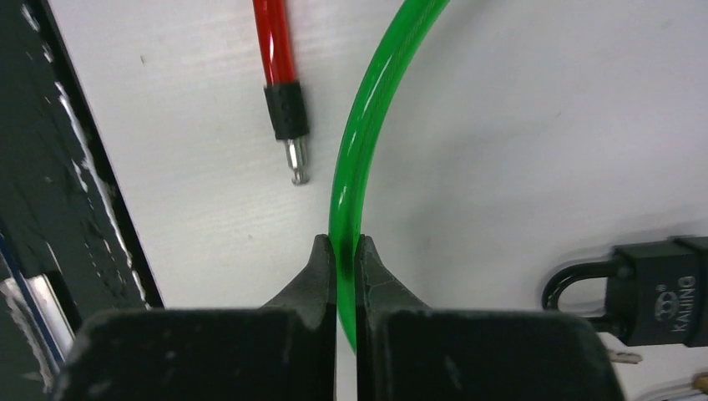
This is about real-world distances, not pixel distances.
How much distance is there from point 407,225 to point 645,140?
0.130 meters

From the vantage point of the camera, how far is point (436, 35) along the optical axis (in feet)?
0.556

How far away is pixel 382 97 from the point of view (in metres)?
0.125

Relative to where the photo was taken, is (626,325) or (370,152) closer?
(370,152)

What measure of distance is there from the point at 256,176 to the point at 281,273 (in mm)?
55

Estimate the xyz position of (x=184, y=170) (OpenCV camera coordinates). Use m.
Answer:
(-0.085, -0.016, 0.183)

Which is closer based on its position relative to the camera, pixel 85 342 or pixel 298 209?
pixel 85 342

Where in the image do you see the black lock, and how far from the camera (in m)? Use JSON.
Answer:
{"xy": [659, 292], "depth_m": 0.180}

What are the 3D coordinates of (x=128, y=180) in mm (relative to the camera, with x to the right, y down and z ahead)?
(-114, -11, 183)

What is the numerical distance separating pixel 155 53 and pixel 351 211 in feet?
0.403

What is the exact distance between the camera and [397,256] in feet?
0.647

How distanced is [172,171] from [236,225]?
4.2 centimetres

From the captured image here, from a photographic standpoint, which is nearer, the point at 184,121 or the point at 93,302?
the point at 184,121

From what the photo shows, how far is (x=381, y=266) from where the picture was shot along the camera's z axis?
107 mm

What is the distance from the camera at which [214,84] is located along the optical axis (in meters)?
0.173

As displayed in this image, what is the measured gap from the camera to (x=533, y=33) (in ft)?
0.558

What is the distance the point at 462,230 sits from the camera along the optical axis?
19.4cm

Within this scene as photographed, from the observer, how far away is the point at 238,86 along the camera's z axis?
17.3 centimetres
